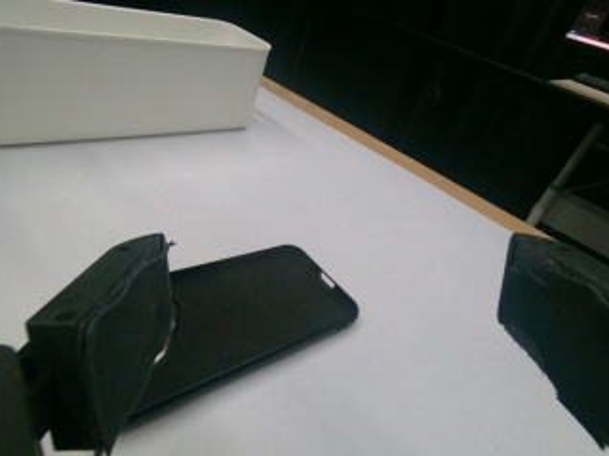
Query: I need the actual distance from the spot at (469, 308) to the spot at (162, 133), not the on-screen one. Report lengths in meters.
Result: Estimated: 0.324 m.
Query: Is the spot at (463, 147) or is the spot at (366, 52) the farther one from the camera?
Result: The spot at (463, 147).
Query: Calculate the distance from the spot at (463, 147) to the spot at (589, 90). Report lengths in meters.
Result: Roughly 0.789 m in a straight line.
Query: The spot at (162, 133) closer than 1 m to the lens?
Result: yes
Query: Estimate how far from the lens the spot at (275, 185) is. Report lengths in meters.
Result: 0.392 m or so.
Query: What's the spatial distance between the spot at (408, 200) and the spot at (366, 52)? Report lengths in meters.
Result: The distance is about 1.243 m.
